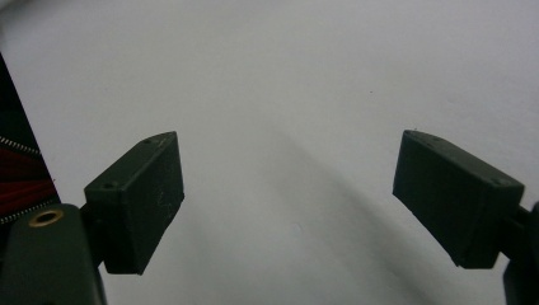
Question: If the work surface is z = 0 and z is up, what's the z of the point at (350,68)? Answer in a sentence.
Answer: Its height is 0 millimetres.

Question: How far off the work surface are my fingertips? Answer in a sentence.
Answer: The tips are 36 millimetres up.

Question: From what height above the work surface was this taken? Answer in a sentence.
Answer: It's 137 millimetres up.

